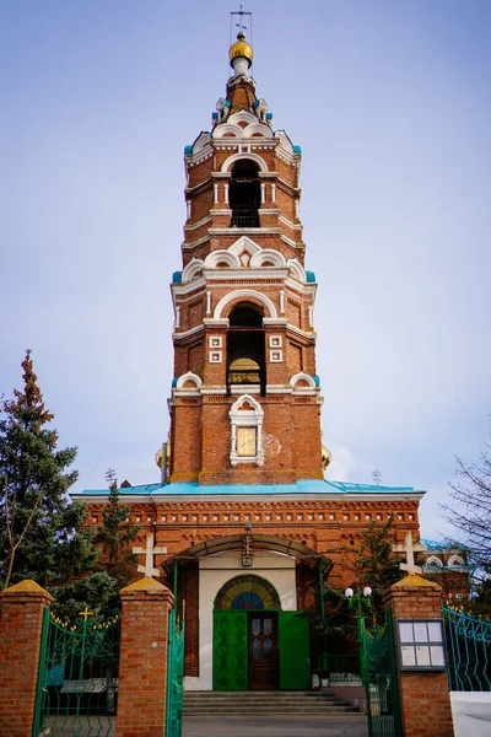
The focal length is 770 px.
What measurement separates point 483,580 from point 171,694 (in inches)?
271

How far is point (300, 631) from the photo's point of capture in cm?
1828

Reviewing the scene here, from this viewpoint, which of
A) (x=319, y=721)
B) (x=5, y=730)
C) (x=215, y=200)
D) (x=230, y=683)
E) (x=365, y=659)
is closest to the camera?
(x=5, y=730)

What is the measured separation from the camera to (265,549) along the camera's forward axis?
1886 centimetres

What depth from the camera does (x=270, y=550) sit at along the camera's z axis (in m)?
18.9

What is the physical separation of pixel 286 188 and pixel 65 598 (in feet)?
49.2

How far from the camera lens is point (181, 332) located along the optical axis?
2308 cm

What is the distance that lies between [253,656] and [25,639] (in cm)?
1038

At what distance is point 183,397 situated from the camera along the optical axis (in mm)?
21406

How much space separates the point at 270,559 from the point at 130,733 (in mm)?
10719

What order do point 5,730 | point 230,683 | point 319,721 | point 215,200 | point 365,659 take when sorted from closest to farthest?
point 5,730 → point 365,659 → point 319,721 → point 230,683 → point 215,200

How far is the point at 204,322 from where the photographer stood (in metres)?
22.0

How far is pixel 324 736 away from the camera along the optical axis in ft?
37.6

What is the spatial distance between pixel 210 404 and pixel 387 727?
1266 cm

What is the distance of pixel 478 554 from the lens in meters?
13.2

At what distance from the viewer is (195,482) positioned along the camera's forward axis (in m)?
20.4

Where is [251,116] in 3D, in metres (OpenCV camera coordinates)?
(0.18, -8.27, 25.30)

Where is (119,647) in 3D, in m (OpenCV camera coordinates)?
(-1.45, 3.22, 8.91)

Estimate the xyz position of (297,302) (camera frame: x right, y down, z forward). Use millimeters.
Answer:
(1586, -1997, 23469)

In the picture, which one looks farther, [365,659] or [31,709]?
[365,659]

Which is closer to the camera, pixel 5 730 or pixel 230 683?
pixel 5 730

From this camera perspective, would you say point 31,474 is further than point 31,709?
Yes

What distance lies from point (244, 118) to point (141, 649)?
20080mm
